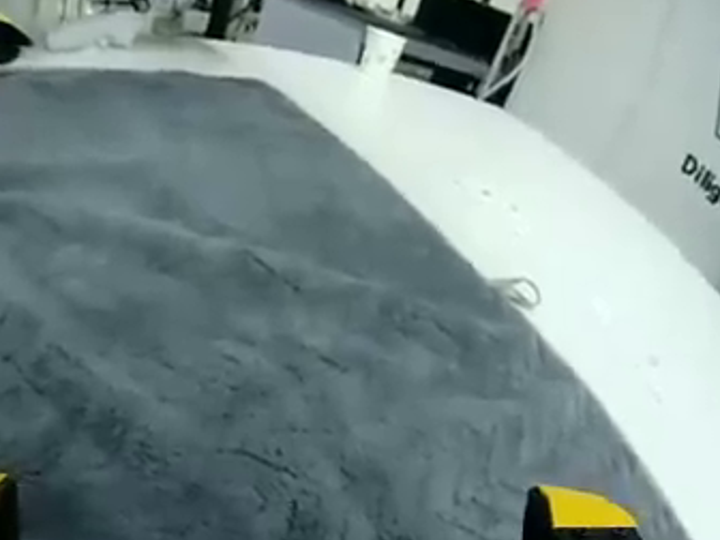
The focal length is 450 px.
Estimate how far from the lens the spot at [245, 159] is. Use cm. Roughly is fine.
around 31 cm
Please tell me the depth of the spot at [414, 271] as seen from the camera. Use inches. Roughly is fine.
around 11 in
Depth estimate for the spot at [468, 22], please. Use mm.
around 3243 mm
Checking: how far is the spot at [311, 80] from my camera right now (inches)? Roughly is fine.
around 23 in
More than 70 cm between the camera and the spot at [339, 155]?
no
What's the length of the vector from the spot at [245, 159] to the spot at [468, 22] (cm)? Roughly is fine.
around 365 cm
